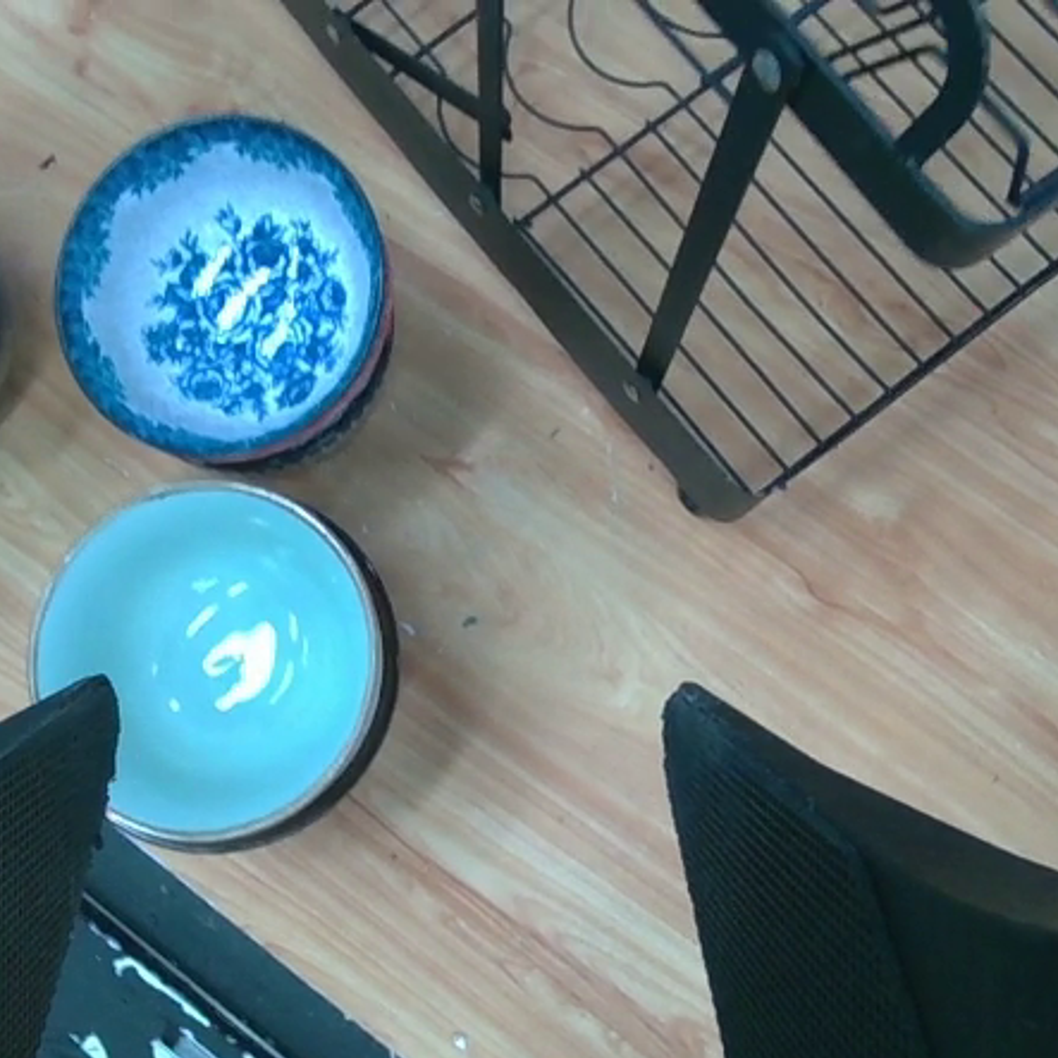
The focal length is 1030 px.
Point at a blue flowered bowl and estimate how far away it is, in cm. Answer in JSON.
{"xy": [223, 263], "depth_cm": 39.8}
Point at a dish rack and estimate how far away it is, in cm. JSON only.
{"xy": [700, 228], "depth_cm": 27.0}
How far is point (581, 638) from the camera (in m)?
0.424
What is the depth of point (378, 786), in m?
0.418
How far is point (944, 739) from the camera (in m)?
0.410
